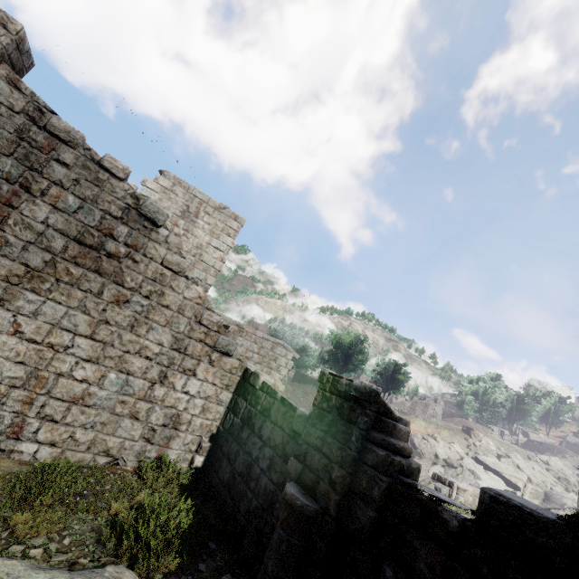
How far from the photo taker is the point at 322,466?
16.0ft

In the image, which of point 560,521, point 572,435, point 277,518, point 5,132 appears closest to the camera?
point 560,521

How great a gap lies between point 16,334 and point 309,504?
6.81m

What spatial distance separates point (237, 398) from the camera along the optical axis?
8.66 meters

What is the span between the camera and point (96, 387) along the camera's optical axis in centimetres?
696

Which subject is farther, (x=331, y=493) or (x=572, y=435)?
(x=572, y=435)

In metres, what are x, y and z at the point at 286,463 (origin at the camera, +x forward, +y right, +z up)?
(5.98, -0.07, -3.60)

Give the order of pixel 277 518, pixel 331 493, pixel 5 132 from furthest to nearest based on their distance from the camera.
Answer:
1. pixel 5 132
2. pixel 277 518
3. pixel 331 493

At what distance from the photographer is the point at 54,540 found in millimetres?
4516

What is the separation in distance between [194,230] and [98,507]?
403 inches

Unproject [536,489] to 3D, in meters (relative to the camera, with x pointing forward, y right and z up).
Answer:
(41.25, 35.13, -28.55)

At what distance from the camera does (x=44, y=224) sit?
6516 mm

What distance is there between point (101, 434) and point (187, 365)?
2.46 m

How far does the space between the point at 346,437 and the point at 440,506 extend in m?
1.49

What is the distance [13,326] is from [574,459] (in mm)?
86112

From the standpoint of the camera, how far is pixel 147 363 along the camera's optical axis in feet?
25.0

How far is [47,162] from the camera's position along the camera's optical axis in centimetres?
659

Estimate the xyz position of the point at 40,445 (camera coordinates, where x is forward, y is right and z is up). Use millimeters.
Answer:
(6375, -5488, -3437)

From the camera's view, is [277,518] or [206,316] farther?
[206,316]

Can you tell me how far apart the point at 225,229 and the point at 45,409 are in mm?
9479

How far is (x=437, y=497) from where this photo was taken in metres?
3.82

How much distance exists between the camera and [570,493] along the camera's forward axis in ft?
136

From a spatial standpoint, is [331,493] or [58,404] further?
[58,404]
